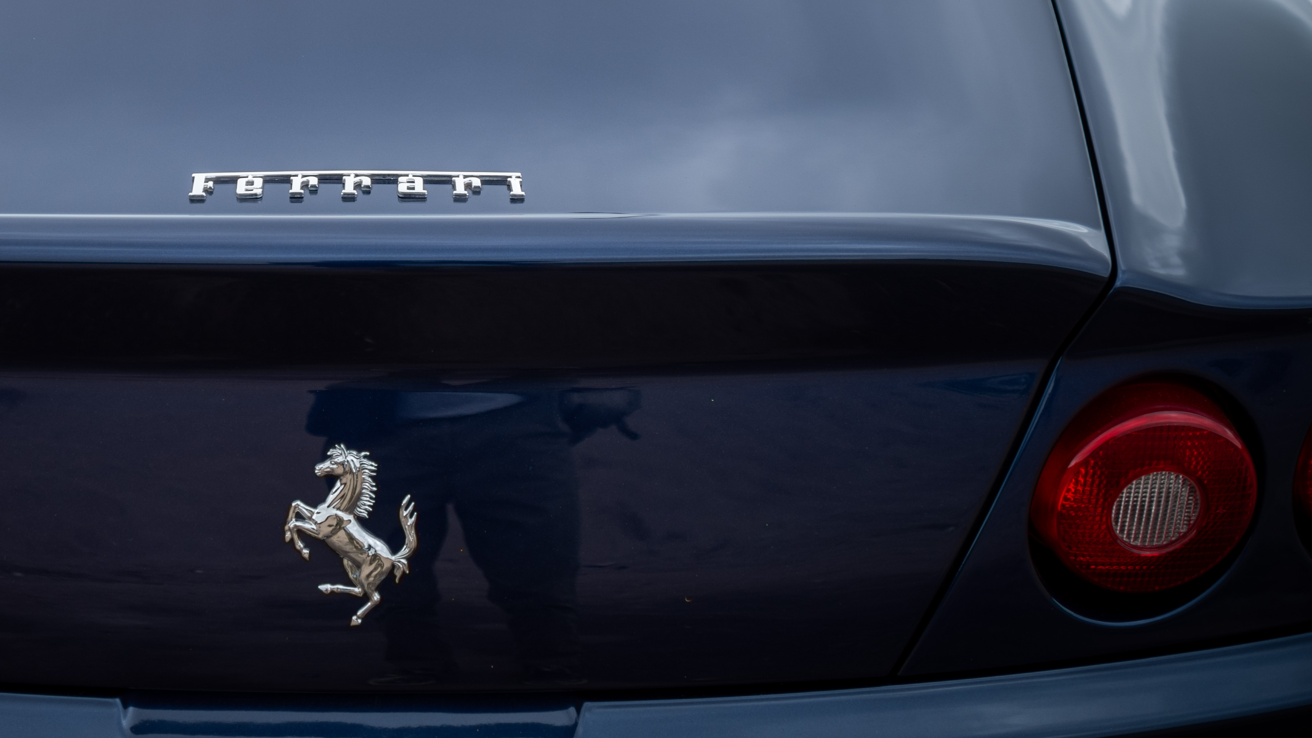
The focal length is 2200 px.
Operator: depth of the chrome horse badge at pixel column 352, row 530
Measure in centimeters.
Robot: 161.0 centimeters.
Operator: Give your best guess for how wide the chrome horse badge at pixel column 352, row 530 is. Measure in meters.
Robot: 0.095 meters.
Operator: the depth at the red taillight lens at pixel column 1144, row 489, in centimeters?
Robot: 165.6 centimeters.
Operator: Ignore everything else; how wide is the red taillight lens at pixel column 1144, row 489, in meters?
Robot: 0.165 meters.
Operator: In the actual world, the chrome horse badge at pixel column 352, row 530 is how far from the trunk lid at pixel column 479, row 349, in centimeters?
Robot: 16.4 centimeters.
